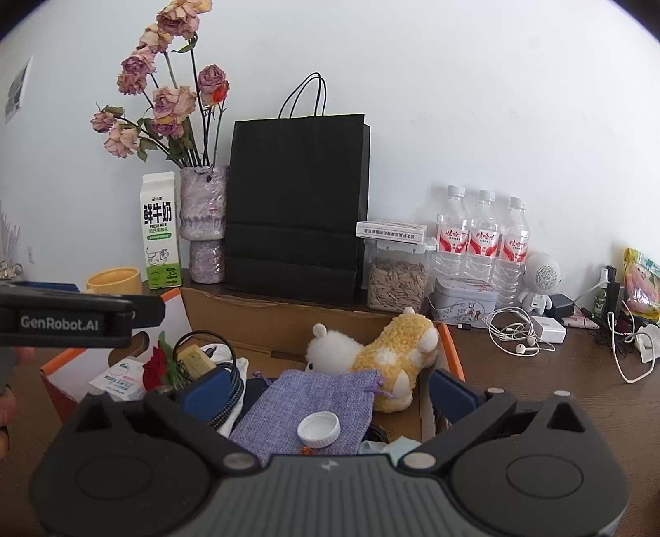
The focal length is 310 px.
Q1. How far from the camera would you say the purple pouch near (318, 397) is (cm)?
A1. 24.1 centimeters from the camera.

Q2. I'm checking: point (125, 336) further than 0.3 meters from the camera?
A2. no

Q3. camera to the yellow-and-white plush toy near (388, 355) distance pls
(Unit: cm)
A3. Its depth is about 26.0 centimeters.

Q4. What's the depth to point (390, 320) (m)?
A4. It's about 0.319 meters away.

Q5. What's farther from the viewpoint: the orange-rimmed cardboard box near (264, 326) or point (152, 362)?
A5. It's the orange-rimmed cardboard box near (264, 326).

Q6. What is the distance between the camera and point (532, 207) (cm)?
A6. 49.7 centimeters, roughly.

